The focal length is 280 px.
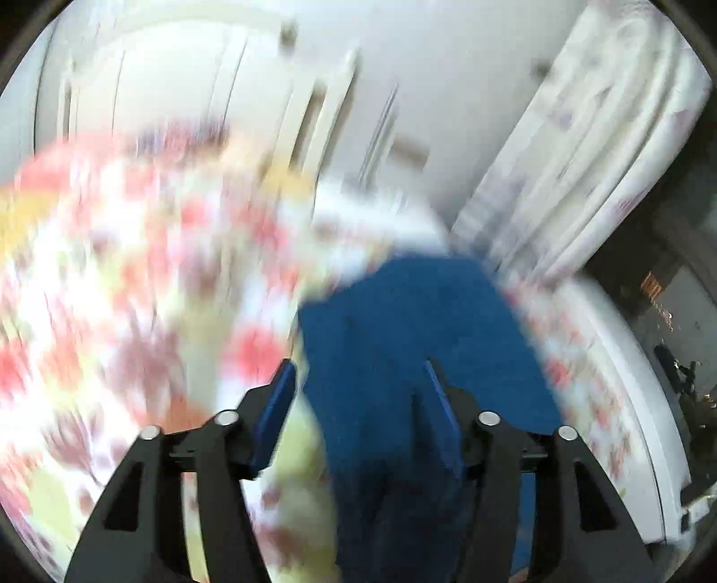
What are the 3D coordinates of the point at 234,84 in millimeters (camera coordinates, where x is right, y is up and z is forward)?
(-491, 825, 754)

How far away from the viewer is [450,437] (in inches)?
3.01

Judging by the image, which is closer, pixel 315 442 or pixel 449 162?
pixel 315 442

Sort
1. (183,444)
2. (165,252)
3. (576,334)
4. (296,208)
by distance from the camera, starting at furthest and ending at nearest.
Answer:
(576,334)
(296,208)
(165,252)
(183,444)

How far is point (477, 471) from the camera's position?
62 mm

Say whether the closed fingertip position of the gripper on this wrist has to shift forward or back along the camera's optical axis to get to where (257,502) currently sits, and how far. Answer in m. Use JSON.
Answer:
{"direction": "forward", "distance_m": 0.033}

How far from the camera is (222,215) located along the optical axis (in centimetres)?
34.1

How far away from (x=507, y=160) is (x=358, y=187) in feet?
2.07

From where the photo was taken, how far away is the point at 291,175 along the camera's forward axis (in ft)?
3.27

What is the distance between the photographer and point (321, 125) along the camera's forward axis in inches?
36.28

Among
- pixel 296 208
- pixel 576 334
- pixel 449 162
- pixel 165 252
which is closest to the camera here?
pixel 165 252

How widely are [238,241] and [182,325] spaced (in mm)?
158

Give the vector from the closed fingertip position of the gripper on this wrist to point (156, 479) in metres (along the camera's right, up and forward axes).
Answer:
(-0.052, -0.011, -0.087)

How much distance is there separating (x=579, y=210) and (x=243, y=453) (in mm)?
912

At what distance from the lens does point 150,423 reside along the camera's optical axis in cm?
14.9

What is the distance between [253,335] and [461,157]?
1217 millimetres

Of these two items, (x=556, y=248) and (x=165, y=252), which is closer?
(x=165, y=252)

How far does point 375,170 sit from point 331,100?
0.38m

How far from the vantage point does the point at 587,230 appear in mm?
555

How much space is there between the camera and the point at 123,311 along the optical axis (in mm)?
181

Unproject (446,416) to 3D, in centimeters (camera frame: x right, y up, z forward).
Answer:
(2.8, -4.0, 8.3)

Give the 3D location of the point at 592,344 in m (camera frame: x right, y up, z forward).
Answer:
(0.640, -0.130, 0.561)

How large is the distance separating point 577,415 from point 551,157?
2.956 feet

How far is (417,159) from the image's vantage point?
1.11m

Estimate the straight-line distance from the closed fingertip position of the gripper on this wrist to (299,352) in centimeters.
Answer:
16.8

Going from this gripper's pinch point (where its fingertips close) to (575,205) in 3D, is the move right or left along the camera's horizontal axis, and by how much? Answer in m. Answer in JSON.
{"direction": "right", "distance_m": 0.673}

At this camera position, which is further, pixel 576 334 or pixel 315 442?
pixel 576 334
